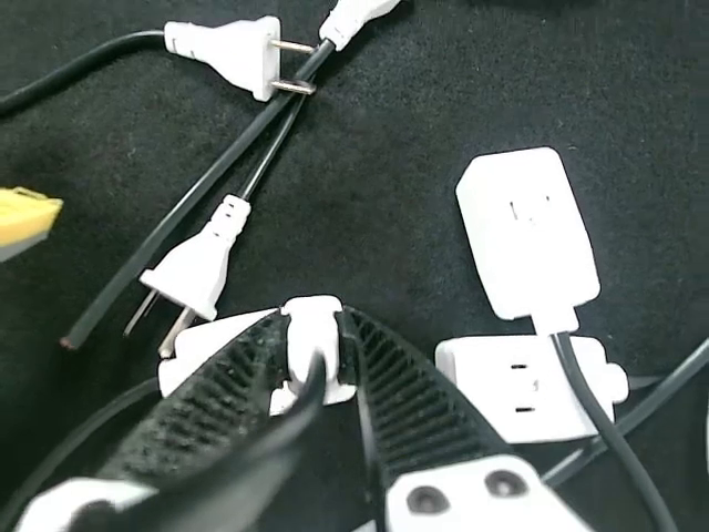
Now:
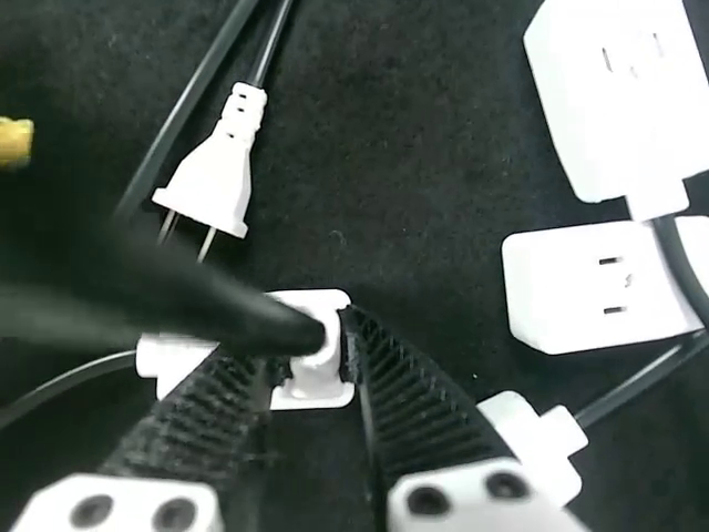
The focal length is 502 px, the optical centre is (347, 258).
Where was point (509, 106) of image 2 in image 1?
[443, 240]
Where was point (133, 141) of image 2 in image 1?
[131, 232]
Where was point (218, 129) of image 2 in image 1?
[207, 228]
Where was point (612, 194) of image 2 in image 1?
[521, 312]
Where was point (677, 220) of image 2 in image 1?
[571, 338]
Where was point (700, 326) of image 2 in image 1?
[596, 432]
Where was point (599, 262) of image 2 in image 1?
[512, 367]
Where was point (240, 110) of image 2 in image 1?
[228, 215]
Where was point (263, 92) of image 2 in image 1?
[248, 204]
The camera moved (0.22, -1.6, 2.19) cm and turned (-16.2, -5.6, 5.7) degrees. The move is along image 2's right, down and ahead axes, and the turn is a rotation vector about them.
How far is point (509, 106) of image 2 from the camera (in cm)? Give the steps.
Same point in image 1: (443, 240)
Lens distortion: small
Without the rotation = (443, 240) rotated by (16.2, 5.6, -5.7) degrees = (492, 77)
Shift in y = 77 - 106 = -29 px
Pixels from centre = 77 - 258 = -181 px
Depth = (focal length × move down - pixels from centre × move ahead) / shift = (502 × (-1.6) - (-181) × 2.19) / (-29) = (-803.2 - (-396.39)) / (-29) = -406.81 / (-29) = 14.0 cm
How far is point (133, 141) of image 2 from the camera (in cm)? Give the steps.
Same point in image 1: (131, 232)
Lens distortion: small
Without the rotation = (131, 232) rotated by (16.2, 5.6, -5.7) degrees = (169, 108)
Shift in x = 169 - 133 = 36 px
Pixels from centre = 169 - 347 = -178 px
Depth = (focal length × move right - pixels from centre × move ahead) / shift = (502 × 0.22 - (-178) × 2.19) / 36 = (110.44 - (-389.82)) / 36 = 500.26 / 36 = 13.9 cm
